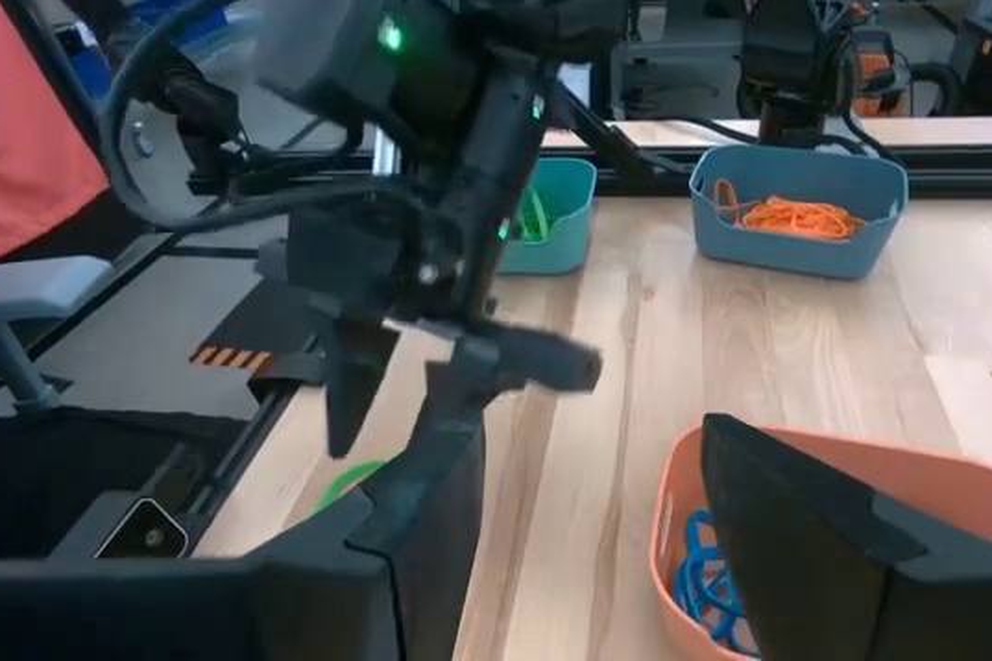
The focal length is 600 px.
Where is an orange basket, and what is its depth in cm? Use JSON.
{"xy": [939, 484], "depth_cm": 26.9}
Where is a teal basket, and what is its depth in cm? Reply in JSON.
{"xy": [553, 255], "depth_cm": 47.9}
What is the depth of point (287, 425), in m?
0.395
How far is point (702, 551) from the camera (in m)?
0.287
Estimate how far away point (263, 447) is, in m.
0.383
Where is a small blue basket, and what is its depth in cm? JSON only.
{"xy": [854, 181], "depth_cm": 48.3}
